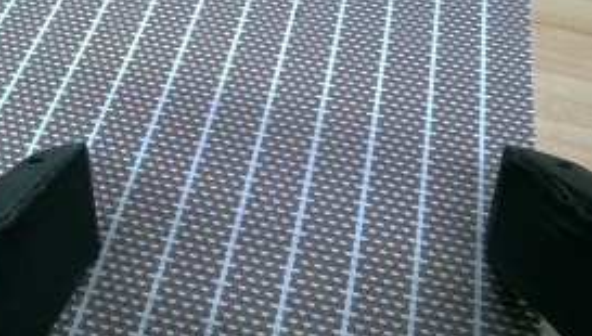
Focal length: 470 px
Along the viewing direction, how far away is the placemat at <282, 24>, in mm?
Somewhere near 127 mm.
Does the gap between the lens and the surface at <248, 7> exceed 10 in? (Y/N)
N
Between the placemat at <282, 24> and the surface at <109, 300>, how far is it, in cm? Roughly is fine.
~8 cm
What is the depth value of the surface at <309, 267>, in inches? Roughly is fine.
That's 4 in.
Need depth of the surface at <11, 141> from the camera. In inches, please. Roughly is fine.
Somewhere near 4 in.
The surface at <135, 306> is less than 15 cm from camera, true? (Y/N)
Y
